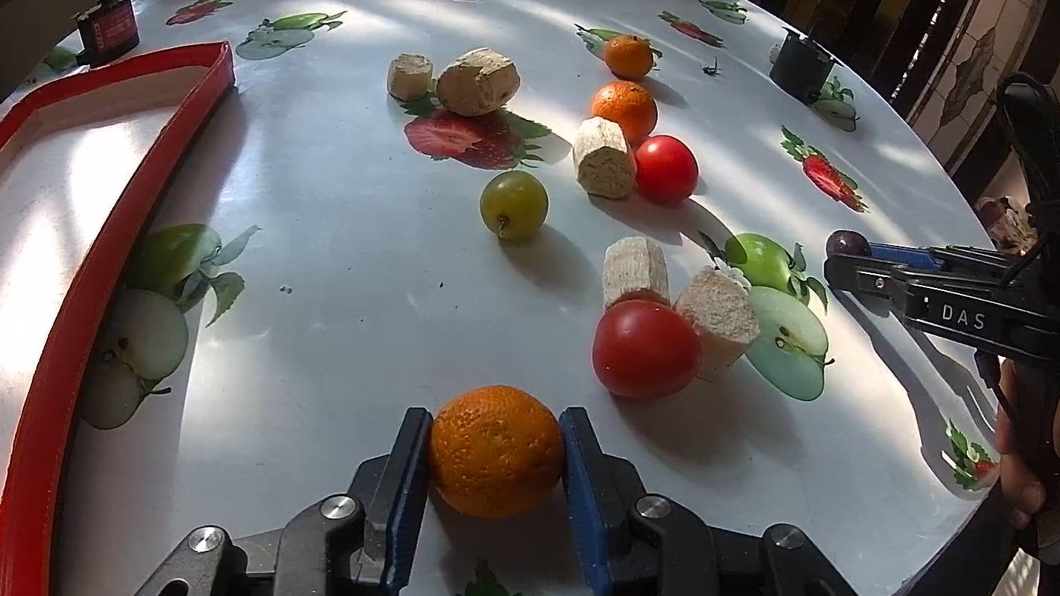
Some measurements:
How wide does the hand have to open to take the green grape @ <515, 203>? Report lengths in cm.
2.5

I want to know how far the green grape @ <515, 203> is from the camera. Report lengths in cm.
16.3

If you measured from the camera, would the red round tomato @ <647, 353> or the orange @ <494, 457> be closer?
orange

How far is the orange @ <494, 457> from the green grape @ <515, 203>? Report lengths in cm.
9.5

